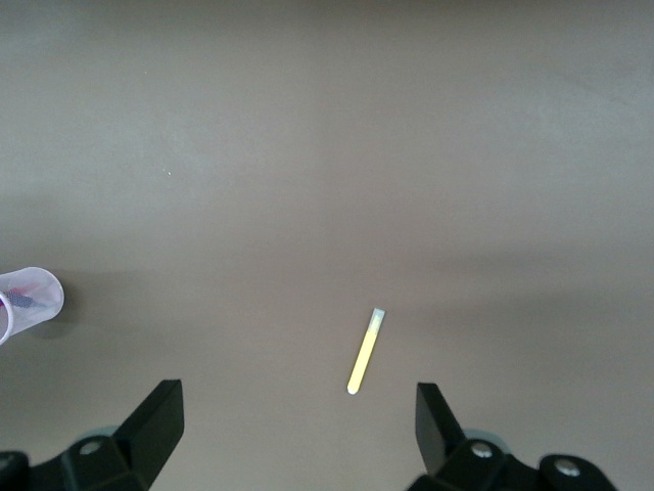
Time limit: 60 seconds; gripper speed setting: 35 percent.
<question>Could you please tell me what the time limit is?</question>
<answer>The time limit is 60 seconds.</answer>
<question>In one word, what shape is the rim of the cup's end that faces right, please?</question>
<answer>Round</answer>
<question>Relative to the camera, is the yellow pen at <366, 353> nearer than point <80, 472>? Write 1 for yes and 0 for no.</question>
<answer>0</answer>
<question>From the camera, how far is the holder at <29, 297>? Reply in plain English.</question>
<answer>It's roughly 20.2 inches from the lens.</answer>
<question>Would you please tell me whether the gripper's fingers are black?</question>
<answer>Yes, they are black.</answer>
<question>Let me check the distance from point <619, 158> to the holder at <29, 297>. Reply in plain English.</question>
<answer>Close to 31.7 inches.</answer>
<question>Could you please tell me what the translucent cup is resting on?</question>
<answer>The translucent cup is lying on a plain greyish surface.</answer>
